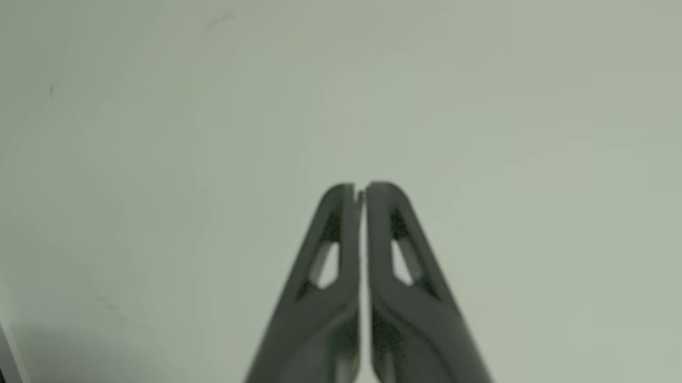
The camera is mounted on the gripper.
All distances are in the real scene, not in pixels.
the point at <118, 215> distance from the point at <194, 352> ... 221 millimetres
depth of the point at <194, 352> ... 826 millimetres
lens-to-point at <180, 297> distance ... 775 millimetres
